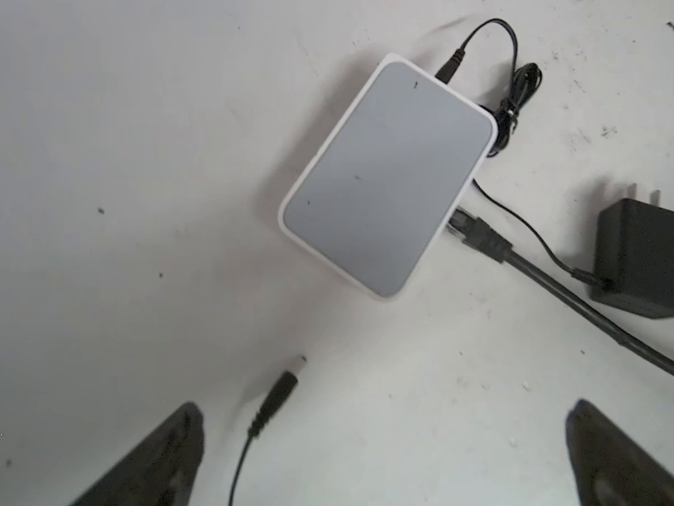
- Which direction, left or right as seen in the image, should the switch at x=386, y=172 be nudged to get it closer to the loose barrel plug at x=278, y=396?
- Left.
- If I put my fingers on the right side of the switch at x=386, y=172, from the camera's view, are they between the switch at x=386, y=172 and the loose barrel plug at x=278, y=396?
- No.
